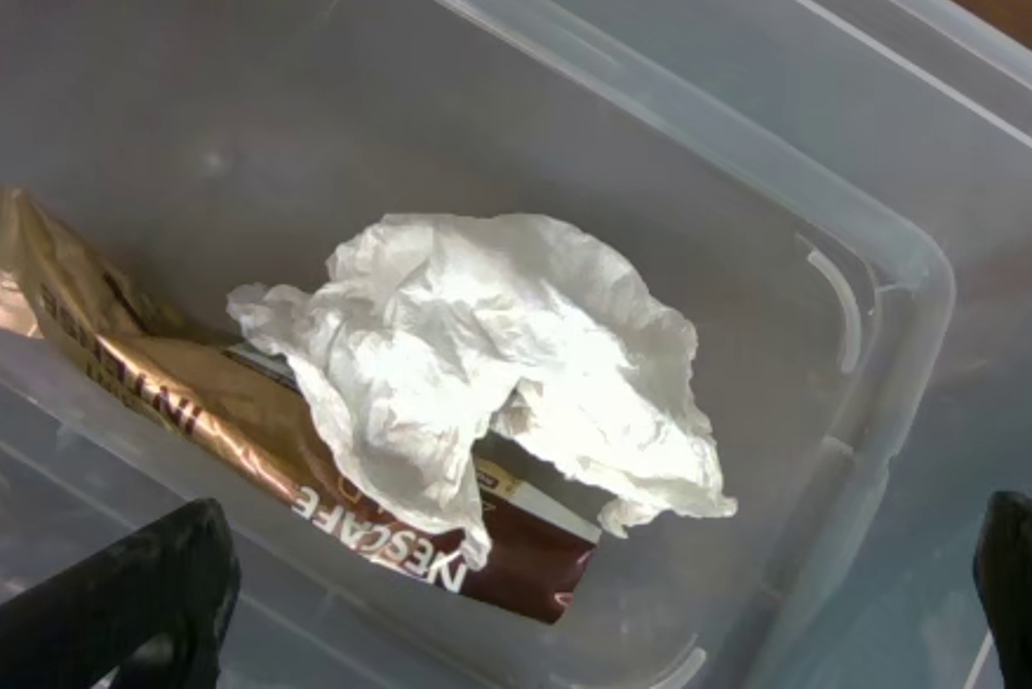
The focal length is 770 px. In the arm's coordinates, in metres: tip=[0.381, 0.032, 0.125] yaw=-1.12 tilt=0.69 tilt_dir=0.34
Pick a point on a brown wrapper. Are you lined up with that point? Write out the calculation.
Brown wrapper: at (217, 391)
Spot straight below the gripper: (568, 488)
Gap right in the image ≈ -0.089 m
Gap up in the image ≈ 0.023 m
Image right, in the arm's axes = (cos(yaw), sin(yaw)) = (cos(-1.12), sin(-1.12)) = (0.436, -0.900)
Image up, in the arm's axes = (-sin(yaw), cos(yaw)) = (0.900, 0.436)
Move = gap right × image right + gap up × image up = -0.089 × (0.436, -0.900) + 0.023 × (0.900, 0.436) = (-0.018, 0.090) m
Target = tip + move = (0.381, 0.032) + (-0.018, 0.090) = (0.363, 0.122) m
Length of the move = √((-0.018)² + 0.090²) = 0.092 m
Lined up (within 0.02 m)? 0.092 ≥ 0.02, so no
